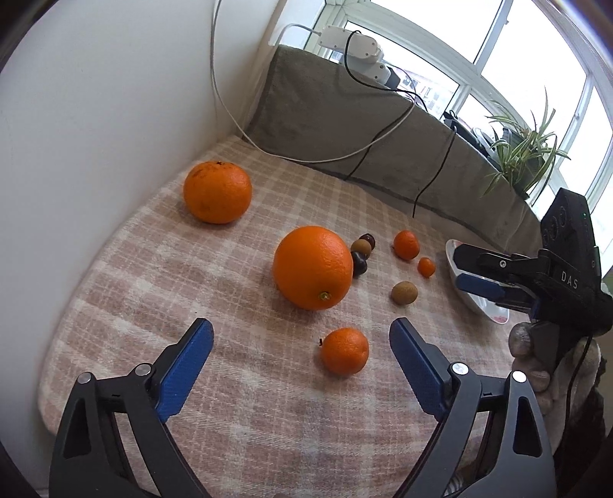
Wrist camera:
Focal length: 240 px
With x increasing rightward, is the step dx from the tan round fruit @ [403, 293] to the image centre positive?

No

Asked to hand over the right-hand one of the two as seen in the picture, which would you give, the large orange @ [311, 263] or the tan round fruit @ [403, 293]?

The tan round fruit

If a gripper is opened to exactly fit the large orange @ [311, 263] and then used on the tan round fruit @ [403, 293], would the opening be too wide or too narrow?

Too wide

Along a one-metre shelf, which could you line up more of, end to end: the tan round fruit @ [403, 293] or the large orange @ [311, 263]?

The tan round fruit

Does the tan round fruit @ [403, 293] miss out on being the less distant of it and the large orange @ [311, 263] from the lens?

Yes

